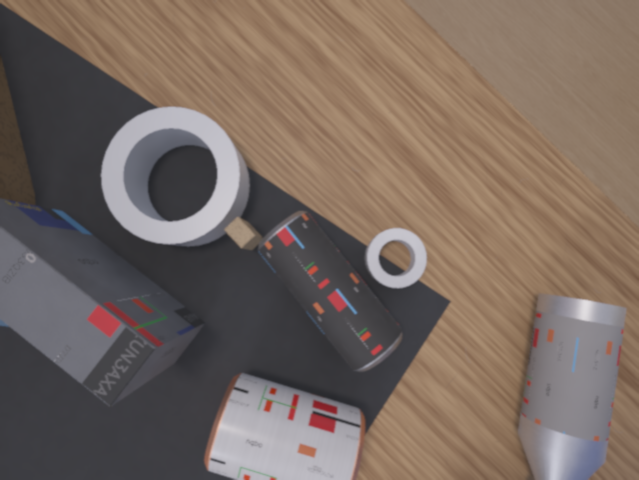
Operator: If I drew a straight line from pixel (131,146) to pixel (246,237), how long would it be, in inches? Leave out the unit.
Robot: 5
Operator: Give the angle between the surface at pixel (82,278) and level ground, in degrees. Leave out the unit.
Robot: 90
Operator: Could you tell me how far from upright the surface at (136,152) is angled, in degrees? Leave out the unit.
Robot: 1
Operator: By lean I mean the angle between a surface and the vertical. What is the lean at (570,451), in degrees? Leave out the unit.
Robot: 72
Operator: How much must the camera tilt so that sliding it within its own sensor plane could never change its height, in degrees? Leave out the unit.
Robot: 3
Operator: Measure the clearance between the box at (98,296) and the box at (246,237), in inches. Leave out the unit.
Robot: 3
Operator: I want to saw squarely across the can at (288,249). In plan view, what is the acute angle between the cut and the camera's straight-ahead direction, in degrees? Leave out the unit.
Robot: 51
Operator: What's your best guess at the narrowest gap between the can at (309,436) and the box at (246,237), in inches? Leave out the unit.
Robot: 4
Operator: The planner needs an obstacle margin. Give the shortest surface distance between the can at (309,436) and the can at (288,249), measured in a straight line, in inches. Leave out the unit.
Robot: 1
